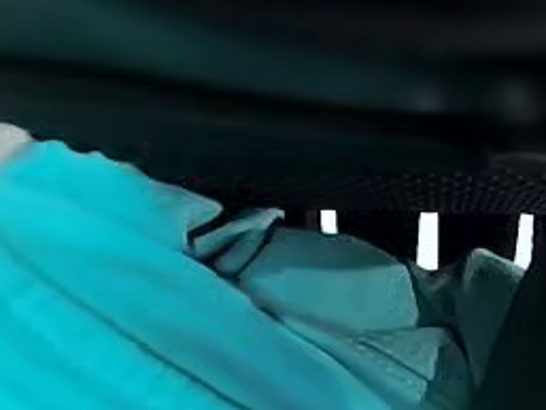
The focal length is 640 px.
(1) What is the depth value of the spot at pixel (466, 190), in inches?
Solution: Roughly 2.7in.
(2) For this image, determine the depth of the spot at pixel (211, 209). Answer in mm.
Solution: Roughly 92mm.
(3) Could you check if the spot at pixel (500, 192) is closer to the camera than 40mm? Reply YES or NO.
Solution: NO.
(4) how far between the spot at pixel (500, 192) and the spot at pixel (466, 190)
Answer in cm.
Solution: Roughly 0.4cm.
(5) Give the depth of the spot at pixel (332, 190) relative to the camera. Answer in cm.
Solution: Roughly 7.5cm.
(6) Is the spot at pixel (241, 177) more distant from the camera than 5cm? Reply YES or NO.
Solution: YES.
